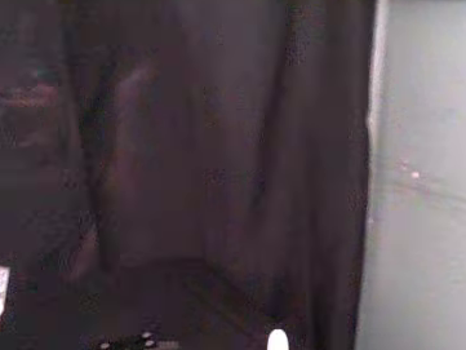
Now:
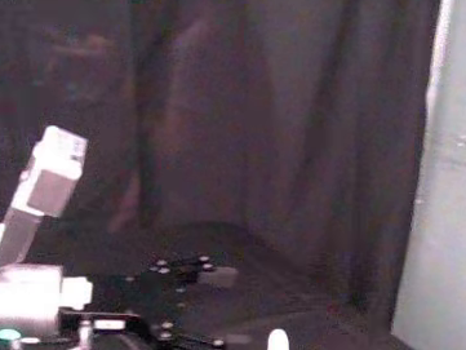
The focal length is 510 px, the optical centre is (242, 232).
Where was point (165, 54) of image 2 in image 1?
[109, 104]
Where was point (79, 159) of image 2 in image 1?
[1, 295]
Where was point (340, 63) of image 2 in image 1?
[282, 97]
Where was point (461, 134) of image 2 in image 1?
[403, 159]
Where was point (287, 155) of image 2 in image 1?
[239, 187]
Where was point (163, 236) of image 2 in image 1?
[123, 278]
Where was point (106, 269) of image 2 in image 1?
[67, 321]
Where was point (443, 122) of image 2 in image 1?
[386, 145]
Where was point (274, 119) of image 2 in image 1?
[223, 154]
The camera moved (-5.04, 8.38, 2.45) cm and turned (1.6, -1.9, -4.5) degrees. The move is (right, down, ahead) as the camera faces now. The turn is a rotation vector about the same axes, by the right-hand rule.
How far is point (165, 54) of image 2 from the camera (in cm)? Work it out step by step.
Same point in image 1: (109, 104)
Lens distortion: small
Without the rotation = (109, 104) rotated by (-1.6, 1.9, 4.5) degrees = (137, 111)
Parallax in y = 111 − 54 = 57 px
Pixels from centre = 111 − 232 = -121 px
Depth = (focal length × move down − pixels from centre × move ahead) / parallax = (510 × 8.38 − (-121) × 2.45) / 57 = (4273.8 − (-296.45)) / 57 = 4570.25 / 57 = 80.2 cm
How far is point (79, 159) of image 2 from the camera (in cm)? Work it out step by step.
Same point in image 1: (1, 295)
Lens distortion: small
Without the rotation = (1, 295) rotated by (-1.6, 1.9, 4.5) degrees = (16, 290)
Parallax in y = 290 − 159 = 131 px
Pixels from centre = 290 − 232 = 58 px
Depth = (focal length × move down − pixels from centre × move ahead) / parallax = (510 × 8.38 − 58 × 2.45) / 131 = (4273.8 − 142.1) / 131 = 4131.7 / 131 = 31.5 cm
